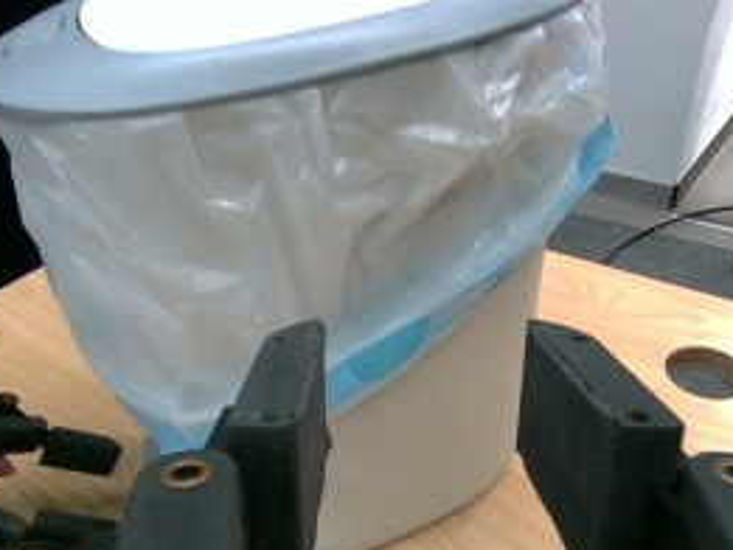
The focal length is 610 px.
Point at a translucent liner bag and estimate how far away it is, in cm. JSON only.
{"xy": [341, 203], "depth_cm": 17.5}
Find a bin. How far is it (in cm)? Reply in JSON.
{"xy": [296, 161], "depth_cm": 16.5}
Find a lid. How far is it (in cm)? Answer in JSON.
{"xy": [108, 57], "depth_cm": 16.6}
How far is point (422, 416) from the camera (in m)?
0.269
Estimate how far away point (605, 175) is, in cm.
178.9
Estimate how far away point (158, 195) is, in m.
0.169
